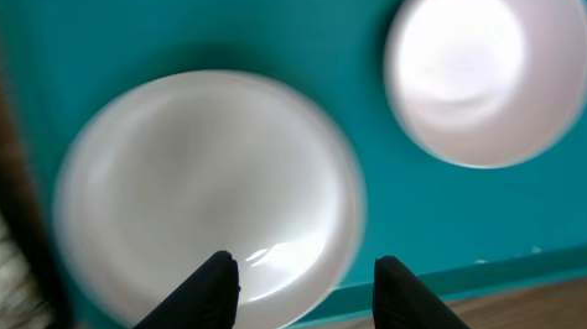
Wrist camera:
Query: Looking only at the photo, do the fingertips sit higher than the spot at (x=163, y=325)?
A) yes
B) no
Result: A
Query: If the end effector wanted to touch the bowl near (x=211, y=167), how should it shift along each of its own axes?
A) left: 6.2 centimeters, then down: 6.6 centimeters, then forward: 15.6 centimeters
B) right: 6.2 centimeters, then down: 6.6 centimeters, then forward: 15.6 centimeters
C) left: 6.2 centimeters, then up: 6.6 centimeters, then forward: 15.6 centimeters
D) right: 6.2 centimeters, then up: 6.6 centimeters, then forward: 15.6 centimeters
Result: A
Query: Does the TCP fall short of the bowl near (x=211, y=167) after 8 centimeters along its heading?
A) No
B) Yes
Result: B
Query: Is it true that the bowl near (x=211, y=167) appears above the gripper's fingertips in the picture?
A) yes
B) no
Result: A
